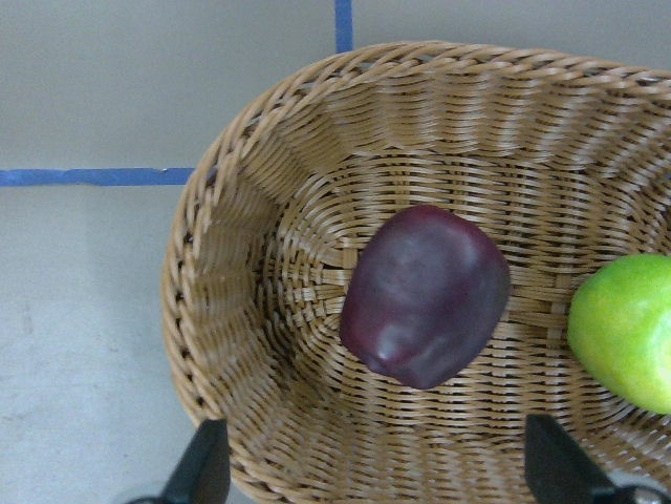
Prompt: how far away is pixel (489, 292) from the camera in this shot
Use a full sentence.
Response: Measured from the camera, pixel (489, 292) is 21.5 cm away.

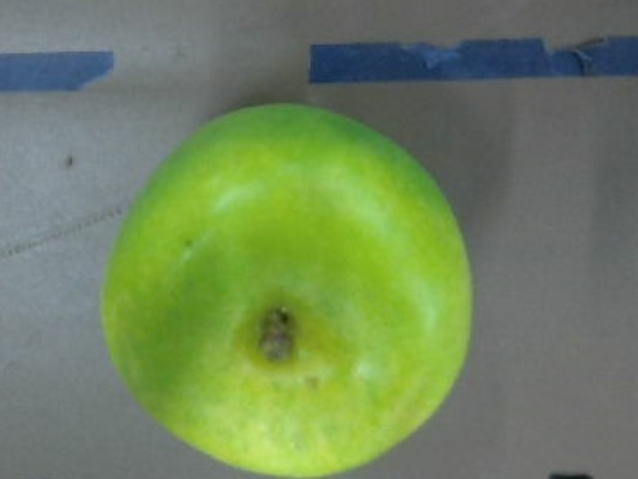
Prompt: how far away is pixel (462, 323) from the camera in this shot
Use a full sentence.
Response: Measured from the camera, pixel (462, 323) is 17.5 cm away.

